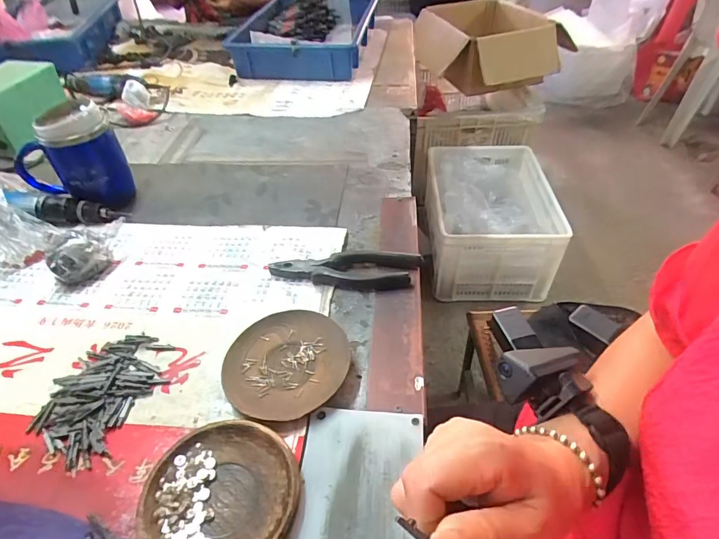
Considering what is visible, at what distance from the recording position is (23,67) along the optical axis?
2.588ft

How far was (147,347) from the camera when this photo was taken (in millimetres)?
436

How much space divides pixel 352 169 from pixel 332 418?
40.7 centimetres

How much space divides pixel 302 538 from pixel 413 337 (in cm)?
19.6

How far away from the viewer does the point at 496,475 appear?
20.6cm

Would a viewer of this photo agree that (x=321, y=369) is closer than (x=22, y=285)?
Yes

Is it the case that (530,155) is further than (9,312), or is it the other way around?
(530,155)

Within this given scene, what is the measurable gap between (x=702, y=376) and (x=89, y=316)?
21.01 inches

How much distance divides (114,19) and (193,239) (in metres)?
1.198

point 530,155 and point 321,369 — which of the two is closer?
point 321,369

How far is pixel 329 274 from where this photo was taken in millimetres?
479

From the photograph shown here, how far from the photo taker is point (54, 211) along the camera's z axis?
0.584 metres

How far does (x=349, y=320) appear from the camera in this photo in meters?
0.446

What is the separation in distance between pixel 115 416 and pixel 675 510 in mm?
405

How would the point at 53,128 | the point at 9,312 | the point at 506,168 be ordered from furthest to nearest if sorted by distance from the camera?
1. the point at 506,168
2. the point at 53,128
3. the point at 9,312

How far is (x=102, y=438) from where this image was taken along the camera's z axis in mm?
365

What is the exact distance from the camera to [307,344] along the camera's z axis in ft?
1.371

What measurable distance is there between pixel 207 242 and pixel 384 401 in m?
0.316

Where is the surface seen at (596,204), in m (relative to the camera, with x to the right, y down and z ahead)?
(0.914, -0.251, 1.665)

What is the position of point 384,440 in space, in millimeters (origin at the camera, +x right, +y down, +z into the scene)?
(20, 137, 347)

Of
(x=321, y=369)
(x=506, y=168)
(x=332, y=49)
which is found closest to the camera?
(x=321, y=369)

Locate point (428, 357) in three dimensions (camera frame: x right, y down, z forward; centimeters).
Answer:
(18.7, 24.0, 117.3)

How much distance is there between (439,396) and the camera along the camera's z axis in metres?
1.103
